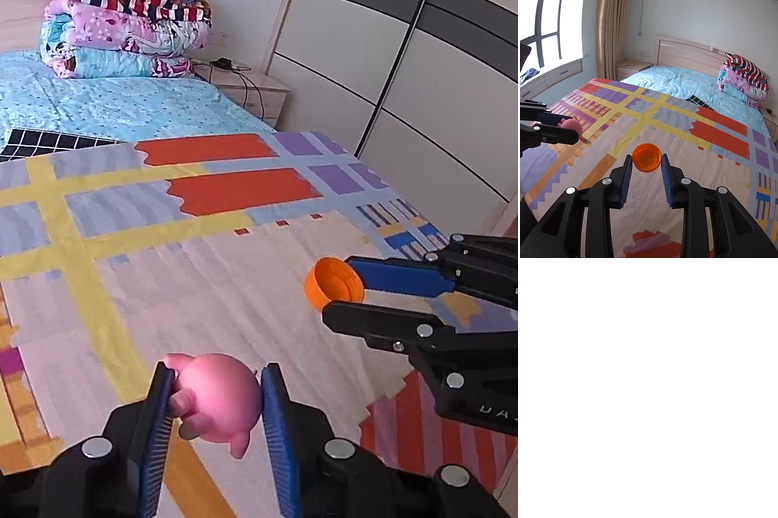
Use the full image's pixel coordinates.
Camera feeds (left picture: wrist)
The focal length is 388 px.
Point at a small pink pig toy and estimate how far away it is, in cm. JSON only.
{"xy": [218, 404], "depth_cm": 10.8}
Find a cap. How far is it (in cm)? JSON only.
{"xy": [332, 281], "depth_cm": 18.9}
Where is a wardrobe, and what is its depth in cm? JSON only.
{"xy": [458, 39], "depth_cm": 125.1}
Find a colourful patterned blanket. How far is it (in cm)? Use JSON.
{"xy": [17, 291], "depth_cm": 24.5}
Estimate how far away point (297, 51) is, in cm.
197.2
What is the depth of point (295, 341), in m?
0.282
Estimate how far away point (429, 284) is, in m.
0.174
